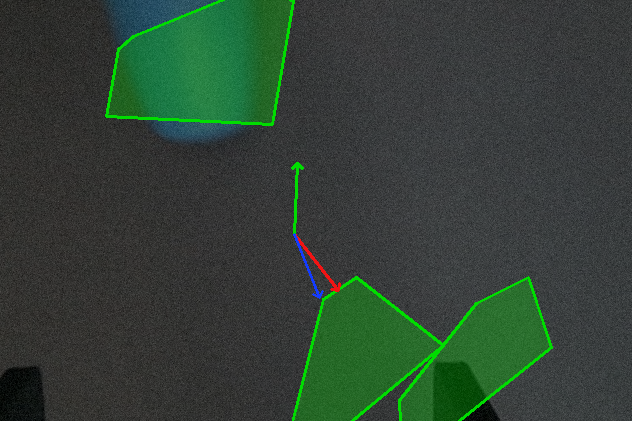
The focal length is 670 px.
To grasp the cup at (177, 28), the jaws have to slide left.
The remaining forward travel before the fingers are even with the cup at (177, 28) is 20 centimeters.
